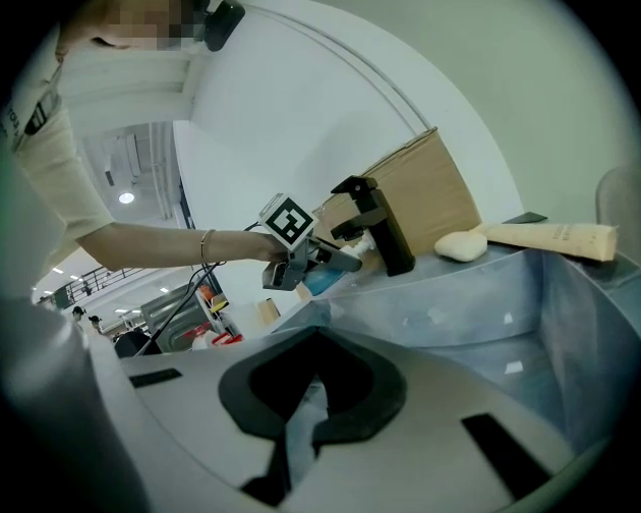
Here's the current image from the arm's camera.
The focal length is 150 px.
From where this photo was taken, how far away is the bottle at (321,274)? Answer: About 289 millimeters.
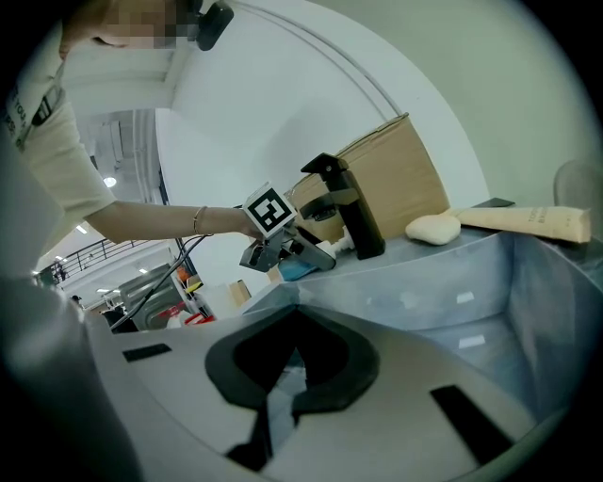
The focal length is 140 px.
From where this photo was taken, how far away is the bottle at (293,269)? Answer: About 281 millimeters.
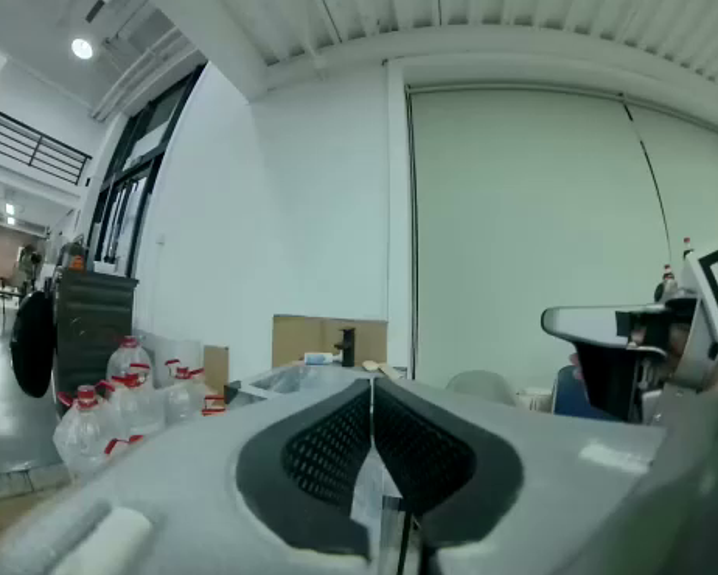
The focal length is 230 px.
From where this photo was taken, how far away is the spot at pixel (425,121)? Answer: About 1285 millimeters.
